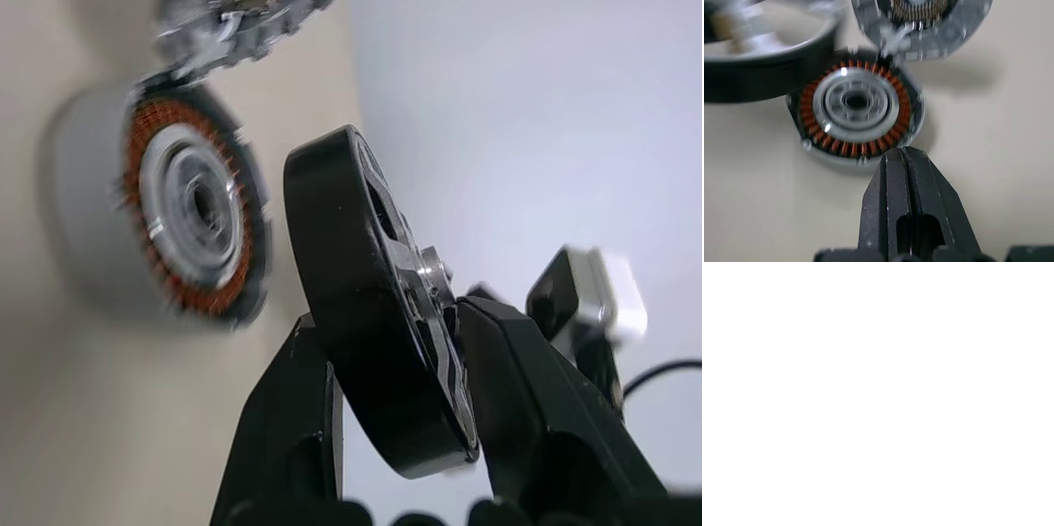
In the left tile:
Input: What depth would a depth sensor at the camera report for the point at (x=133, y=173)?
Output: I'd say 12.6 centimetres.
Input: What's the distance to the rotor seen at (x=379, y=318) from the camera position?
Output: The depth is 7.0 centimetres.
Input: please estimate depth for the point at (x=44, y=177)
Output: Around 11.7 centimetres.
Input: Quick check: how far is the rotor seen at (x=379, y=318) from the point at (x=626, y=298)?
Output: They're about 15.2 centimetres apart.
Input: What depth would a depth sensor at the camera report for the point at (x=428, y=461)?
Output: About 8.0 centimetres.
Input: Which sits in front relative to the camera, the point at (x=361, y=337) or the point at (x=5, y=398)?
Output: It's the point at (x=361, y=337).
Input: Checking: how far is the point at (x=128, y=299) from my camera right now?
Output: That's 13.5 centimetres.
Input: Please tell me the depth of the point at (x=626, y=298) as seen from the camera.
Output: About 17.6 centimetres from the camera.
